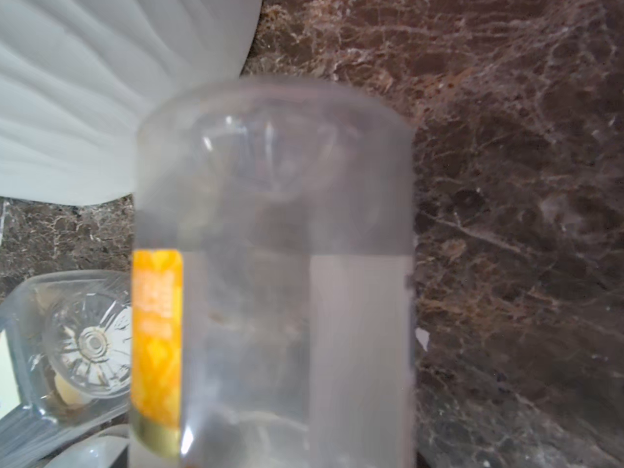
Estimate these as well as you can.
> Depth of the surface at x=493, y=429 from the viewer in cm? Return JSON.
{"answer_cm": 13.3}
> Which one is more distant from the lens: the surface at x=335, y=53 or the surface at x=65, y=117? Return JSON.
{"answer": "surface at x=335, y=53"}
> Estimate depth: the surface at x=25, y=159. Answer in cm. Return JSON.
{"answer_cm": 10.8}
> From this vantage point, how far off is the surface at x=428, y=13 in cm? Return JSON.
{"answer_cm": 15.4}
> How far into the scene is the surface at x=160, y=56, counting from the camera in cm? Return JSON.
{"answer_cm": 11.7}
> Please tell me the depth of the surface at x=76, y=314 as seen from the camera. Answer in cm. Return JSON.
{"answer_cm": 11.5}
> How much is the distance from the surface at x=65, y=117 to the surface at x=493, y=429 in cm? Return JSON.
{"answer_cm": 18.8}
